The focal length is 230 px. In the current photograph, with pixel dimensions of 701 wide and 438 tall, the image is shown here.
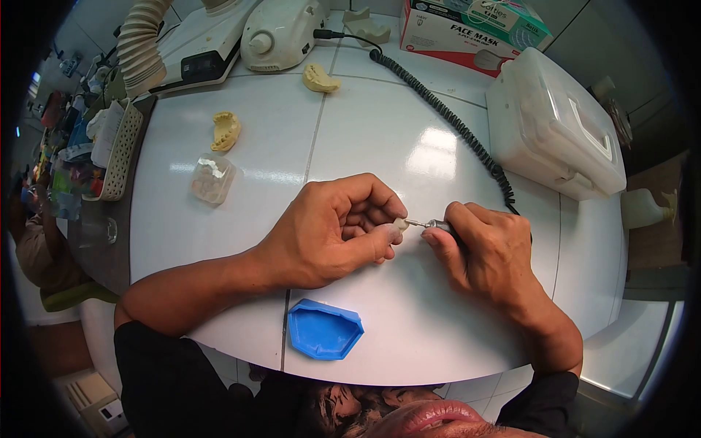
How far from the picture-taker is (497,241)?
0.166m

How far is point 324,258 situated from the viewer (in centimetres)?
16.9

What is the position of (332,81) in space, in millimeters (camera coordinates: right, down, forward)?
(-26, -163, 247)

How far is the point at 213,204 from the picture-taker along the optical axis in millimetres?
235

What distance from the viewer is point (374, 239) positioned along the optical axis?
0.597 feet

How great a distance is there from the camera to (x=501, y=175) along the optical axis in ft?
0.815

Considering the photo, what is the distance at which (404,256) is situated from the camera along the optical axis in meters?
0.236

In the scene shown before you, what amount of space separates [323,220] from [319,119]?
156 millimetres

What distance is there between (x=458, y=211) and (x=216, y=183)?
274mm

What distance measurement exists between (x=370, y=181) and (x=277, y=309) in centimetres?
17.6

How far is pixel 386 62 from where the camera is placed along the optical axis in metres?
0.267

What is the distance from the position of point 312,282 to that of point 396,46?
356 millimetres

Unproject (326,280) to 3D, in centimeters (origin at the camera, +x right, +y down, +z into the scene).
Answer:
(-2.2, 5.6, 17.6)

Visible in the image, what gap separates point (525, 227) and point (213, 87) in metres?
0.452

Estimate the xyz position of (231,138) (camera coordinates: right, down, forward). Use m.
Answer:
(-0.149, -0.090, 0.235)

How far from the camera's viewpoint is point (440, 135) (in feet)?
0.863

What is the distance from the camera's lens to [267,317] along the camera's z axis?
22.8cm

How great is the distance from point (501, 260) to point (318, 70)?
0.312m
